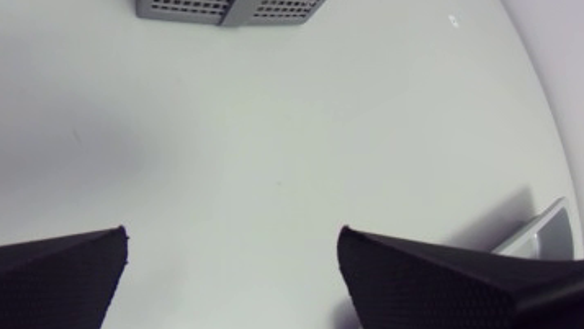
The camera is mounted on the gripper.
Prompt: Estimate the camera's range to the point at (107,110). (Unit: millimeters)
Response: It's about 212 millimeters away.

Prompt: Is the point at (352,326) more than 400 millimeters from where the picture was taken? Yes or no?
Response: no

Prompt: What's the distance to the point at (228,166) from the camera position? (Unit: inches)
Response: Approximately 9.6 inches.

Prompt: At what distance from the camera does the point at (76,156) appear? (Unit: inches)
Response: It's 7.7 inches away.

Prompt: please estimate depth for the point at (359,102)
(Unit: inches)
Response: Roughly 12.5 inches from the viewpoint.

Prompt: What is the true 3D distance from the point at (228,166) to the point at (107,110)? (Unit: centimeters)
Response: About 8.7 centimeters.

